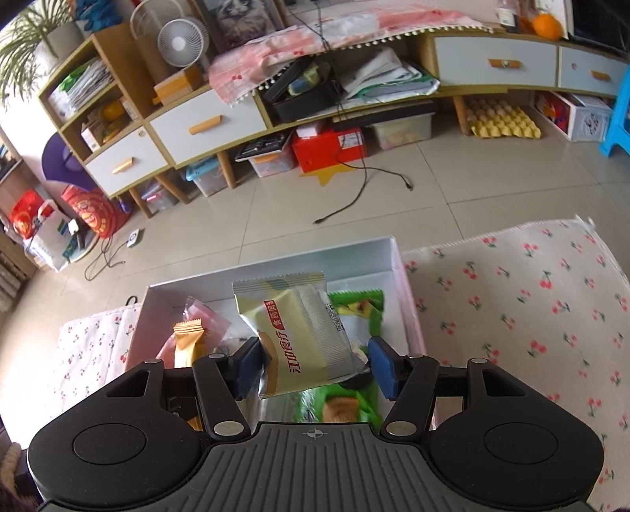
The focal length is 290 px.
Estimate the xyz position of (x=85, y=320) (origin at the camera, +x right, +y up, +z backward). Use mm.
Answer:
(-362, -77, -353)

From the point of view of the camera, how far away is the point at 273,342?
0.128m

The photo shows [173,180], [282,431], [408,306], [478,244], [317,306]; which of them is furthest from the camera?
[173,180]

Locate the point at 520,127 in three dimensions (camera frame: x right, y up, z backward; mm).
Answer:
(728, 515, -767)

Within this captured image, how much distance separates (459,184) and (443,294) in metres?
0.650

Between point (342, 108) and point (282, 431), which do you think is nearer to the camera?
point (282, 431)

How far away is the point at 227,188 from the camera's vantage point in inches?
41.79

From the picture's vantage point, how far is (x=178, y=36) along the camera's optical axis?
24.89 inches

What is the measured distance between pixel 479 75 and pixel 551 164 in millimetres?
368

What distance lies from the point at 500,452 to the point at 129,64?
115.3 centimetres

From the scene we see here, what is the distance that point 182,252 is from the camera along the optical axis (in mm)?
927

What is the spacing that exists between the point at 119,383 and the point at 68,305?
1495 mm

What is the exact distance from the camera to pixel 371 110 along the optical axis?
2.547 feet

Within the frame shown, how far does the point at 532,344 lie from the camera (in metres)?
0.181

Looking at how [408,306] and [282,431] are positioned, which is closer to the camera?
[282,431]

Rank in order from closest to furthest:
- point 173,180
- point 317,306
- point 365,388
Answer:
point 317,306, point 365,388, point 173,180

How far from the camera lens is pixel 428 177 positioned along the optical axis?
789 millimetres

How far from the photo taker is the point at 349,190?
0.847 m

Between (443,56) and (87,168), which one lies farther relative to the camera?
(87,168)

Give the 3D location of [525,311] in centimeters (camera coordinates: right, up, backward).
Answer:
(17.3, -3.3, -19.8)

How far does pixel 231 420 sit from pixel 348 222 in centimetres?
74.3

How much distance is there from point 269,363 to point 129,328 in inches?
11.24

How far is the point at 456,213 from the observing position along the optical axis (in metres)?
0.690
